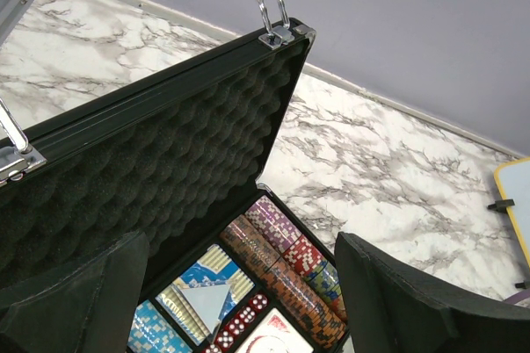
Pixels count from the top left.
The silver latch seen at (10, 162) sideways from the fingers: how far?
97 millimeters left.
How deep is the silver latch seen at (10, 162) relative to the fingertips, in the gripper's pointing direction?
22 millimeters.
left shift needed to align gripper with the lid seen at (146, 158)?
Yes.
